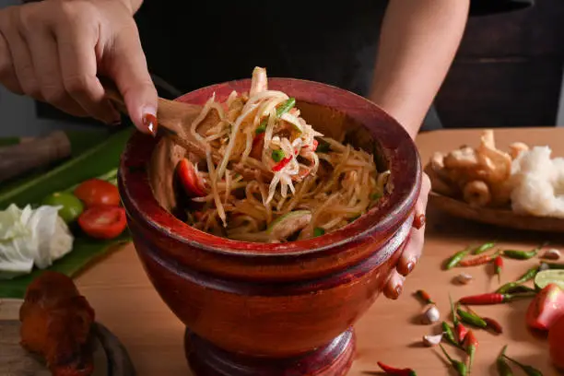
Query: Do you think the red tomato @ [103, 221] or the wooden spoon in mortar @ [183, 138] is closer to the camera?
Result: the wooden spoon in mortar
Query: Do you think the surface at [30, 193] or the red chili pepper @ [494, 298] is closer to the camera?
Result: the red chili pepper @ [494, 298]
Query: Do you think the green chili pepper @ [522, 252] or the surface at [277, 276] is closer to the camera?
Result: the surface at [277, 276]
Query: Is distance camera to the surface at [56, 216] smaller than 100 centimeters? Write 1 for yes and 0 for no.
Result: 1
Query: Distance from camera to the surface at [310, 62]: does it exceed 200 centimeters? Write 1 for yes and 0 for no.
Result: 0
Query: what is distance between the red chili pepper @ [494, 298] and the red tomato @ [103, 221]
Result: approximately 12.1 inches
